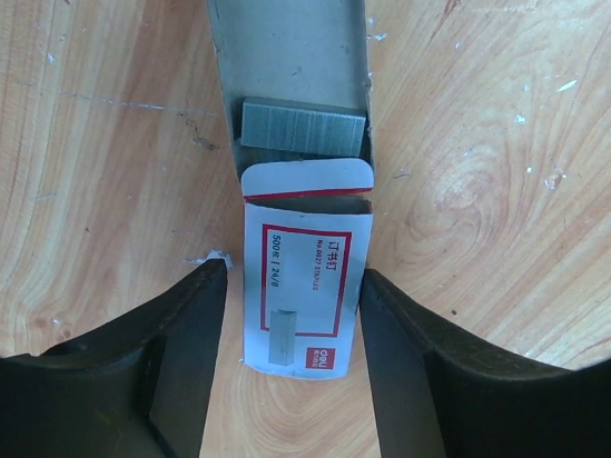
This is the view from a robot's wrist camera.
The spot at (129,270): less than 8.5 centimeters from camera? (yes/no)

No

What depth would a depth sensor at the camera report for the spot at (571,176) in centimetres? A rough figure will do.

13 centimeters

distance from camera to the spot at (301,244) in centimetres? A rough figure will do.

13 centimeters

